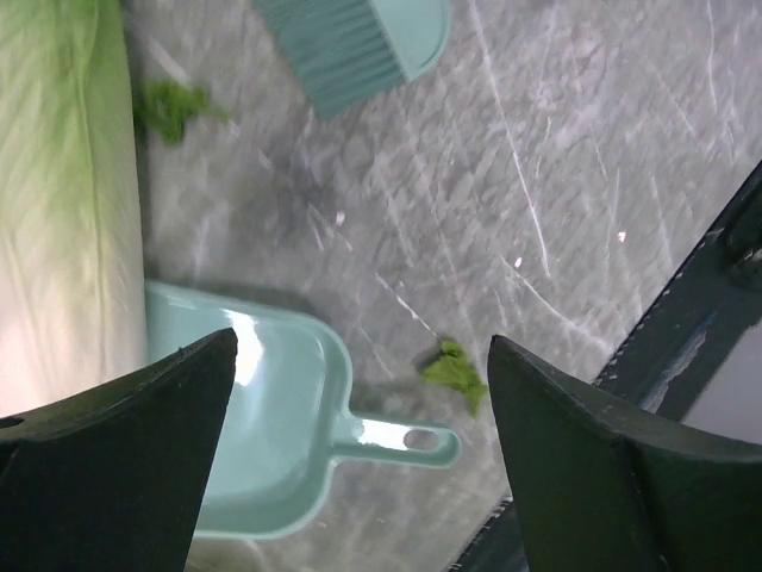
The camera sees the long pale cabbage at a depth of 19 cm.
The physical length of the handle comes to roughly 8 cm.
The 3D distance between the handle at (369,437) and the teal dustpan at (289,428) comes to 5 cm.
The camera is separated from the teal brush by 28 cm.
